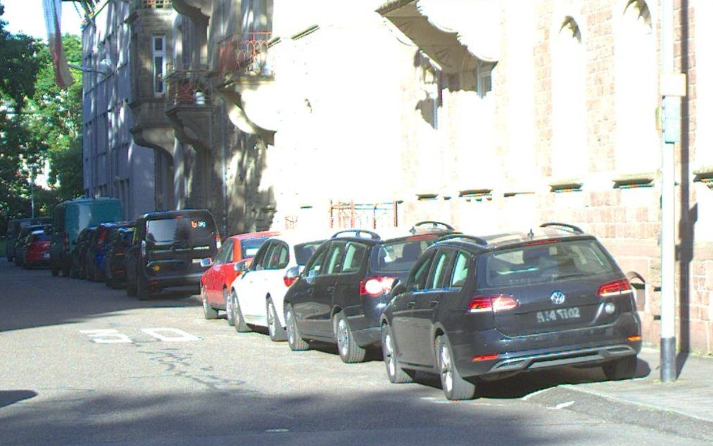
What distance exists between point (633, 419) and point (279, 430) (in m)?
2.82

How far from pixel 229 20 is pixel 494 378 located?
4554 centimetres

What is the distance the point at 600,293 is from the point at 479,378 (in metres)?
1.43

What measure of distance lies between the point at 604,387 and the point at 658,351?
4.03 meters

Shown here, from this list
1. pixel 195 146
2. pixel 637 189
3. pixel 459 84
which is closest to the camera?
pixel 637 189

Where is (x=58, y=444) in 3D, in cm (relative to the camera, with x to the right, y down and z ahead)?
(-223, 165, 1799)

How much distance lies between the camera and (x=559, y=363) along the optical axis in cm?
2099

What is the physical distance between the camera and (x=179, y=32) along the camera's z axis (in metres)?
75.3

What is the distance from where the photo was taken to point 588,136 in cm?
3115

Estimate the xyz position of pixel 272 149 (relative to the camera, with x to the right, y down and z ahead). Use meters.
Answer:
(-2.05, -1.80, 58.83)

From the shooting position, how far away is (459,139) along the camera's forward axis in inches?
1550

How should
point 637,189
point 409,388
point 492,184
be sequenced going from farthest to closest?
1. point 492,184
2. point 637,189
3. point 409,388

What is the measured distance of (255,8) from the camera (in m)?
61.8

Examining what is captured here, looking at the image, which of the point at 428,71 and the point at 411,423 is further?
the point at 428,71

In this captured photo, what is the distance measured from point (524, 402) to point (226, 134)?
43687 millimetres

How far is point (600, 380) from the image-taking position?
2167cm

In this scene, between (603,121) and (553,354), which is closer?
(553,354)

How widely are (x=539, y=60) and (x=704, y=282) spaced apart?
7.73 meters

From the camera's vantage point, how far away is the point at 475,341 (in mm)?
21346

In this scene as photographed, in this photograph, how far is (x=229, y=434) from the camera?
18.1m

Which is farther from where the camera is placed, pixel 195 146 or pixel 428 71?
pixel 195 146

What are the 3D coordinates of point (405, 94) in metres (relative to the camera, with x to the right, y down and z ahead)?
(0.98, -2.58, 48.92)

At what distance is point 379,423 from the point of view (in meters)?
18.8
